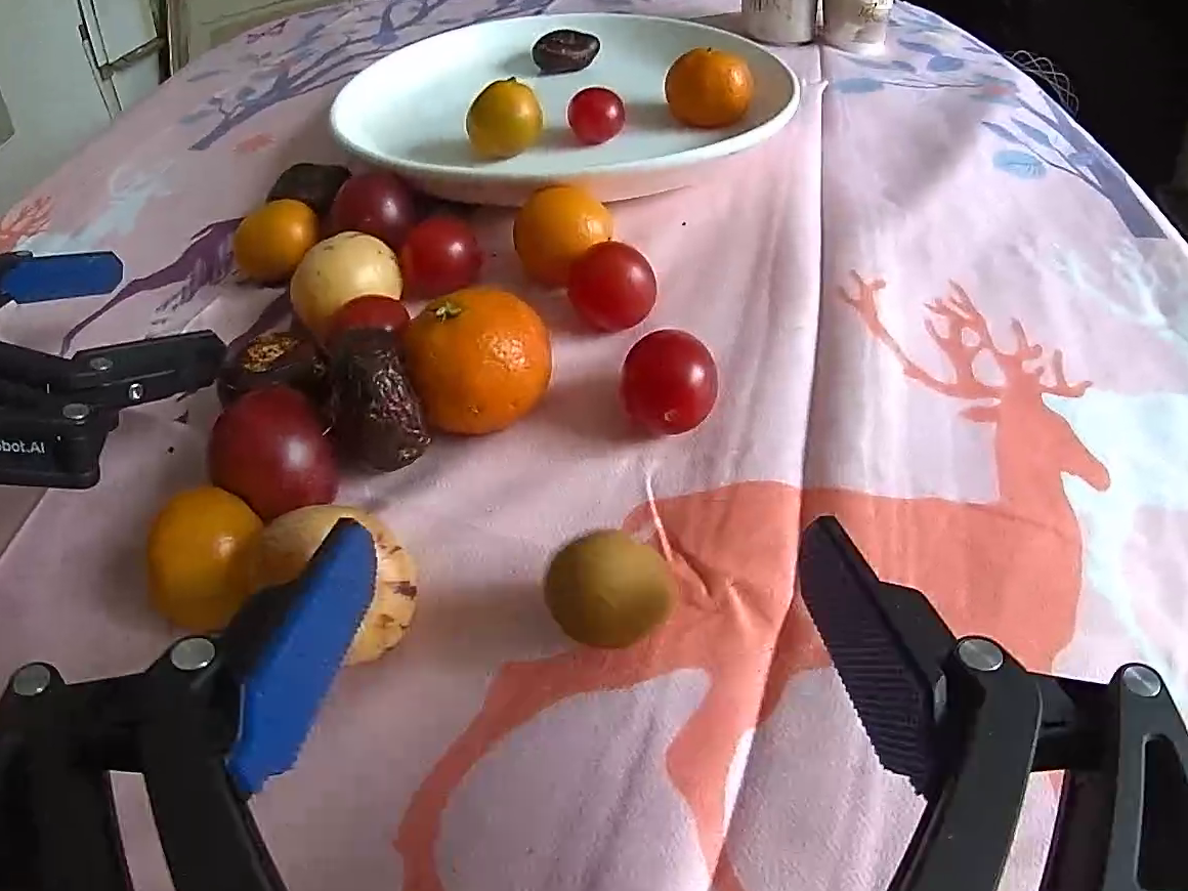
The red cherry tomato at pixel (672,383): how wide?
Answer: It measures about 3 cm.
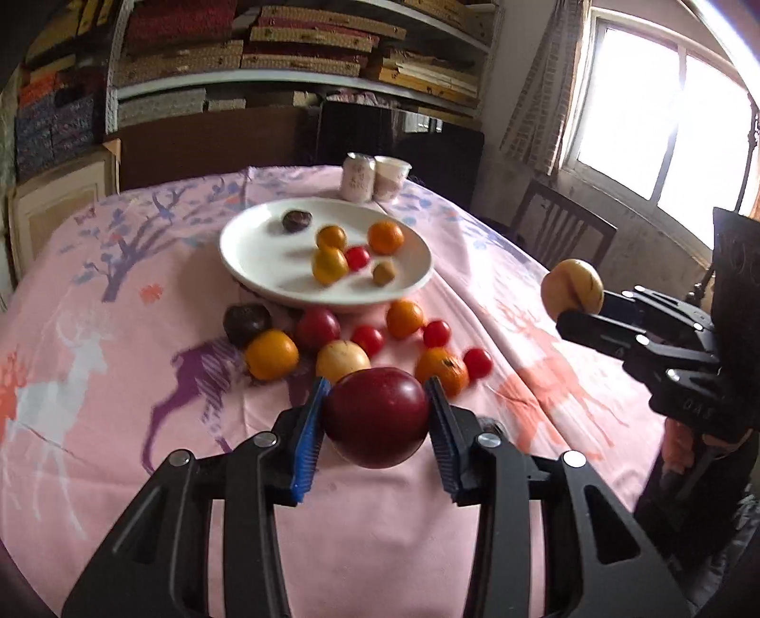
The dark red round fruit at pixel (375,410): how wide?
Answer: It measures about 4 cm.
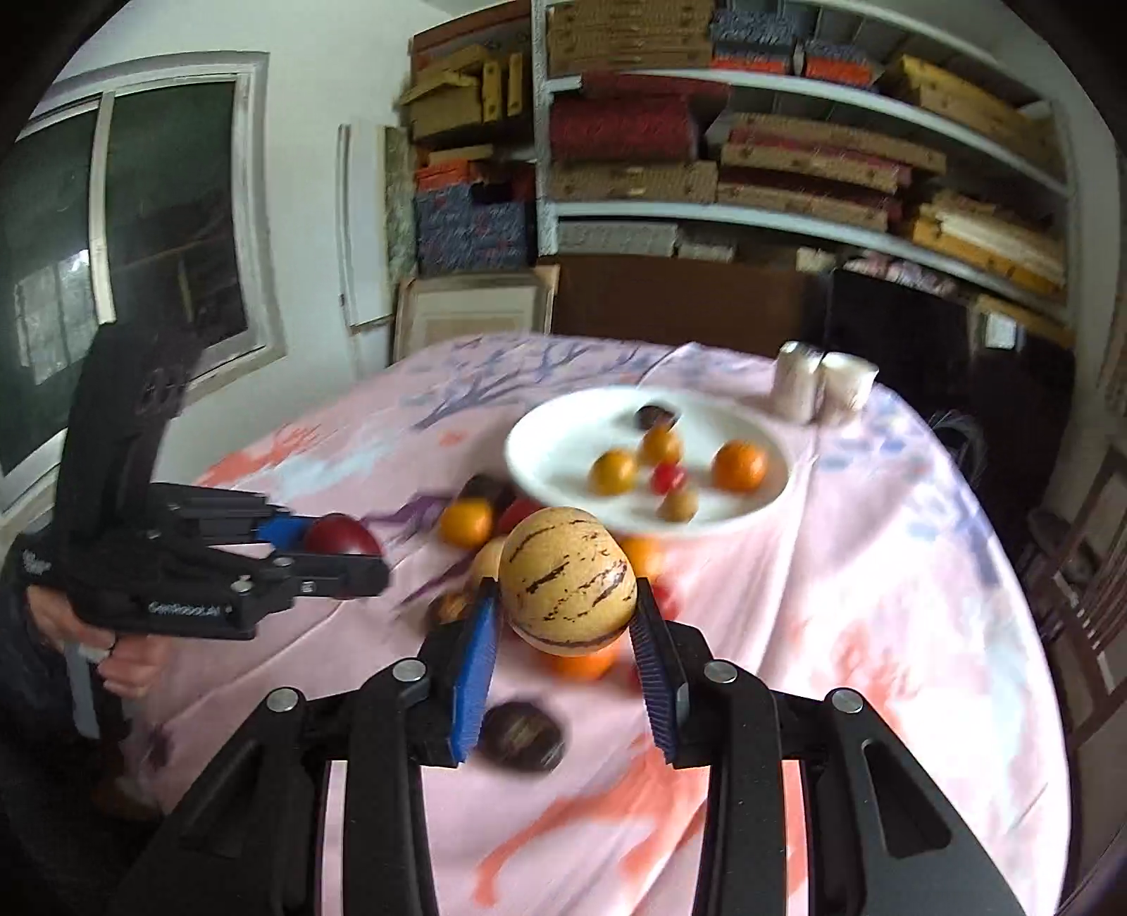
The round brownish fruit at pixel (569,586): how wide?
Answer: It measures about 3 cm.
